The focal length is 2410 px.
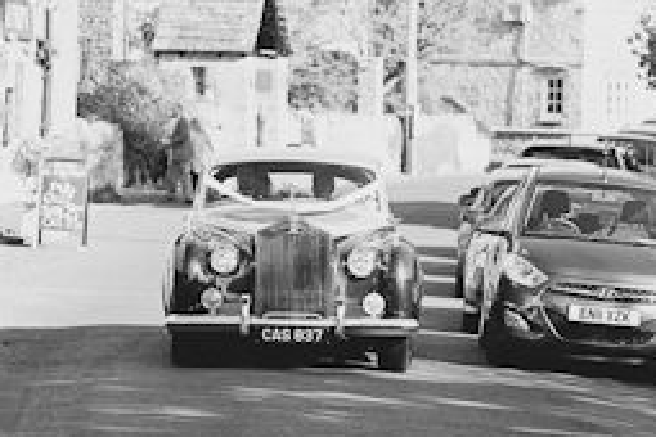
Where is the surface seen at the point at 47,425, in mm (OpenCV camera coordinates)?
(-1805, 1333, 15510)

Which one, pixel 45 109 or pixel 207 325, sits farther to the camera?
pixel 45 109

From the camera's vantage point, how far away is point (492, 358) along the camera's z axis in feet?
68.8

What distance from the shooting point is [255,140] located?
201 feet

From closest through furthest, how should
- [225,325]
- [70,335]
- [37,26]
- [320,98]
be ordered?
[225,325]
[70,335]
[37,26]
[320,98]

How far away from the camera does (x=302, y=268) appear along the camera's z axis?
18.9 m

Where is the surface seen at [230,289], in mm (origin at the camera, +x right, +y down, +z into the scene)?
(-772, 559, 19014)

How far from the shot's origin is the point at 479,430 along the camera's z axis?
15.8 metres

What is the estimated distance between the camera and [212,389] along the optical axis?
17.8 meters

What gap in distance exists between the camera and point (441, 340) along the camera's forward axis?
76.1 ft

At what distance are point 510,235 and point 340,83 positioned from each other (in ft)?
194

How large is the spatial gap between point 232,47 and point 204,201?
3847cm

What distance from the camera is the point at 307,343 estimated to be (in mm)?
19263

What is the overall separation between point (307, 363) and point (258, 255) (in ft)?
5.15

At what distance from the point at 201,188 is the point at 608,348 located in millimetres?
3657

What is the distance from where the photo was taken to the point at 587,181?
70.9 ft

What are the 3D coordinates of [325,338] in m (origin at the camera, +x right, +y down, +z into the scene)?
(-0.02, 0.94, 18.90)

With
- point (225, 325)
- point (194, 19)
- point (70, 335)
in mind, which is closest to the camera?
point (225, 325)

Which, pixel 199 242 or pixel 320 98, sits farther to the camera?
pixel 320 98

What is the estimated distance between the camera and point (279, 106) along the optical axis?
6169 centimetres

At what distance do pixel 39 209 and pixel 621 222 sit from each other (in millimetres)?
15476

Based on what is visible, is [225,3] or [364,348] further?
[225,3]

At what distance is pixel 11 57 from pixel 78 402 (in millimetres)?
29345
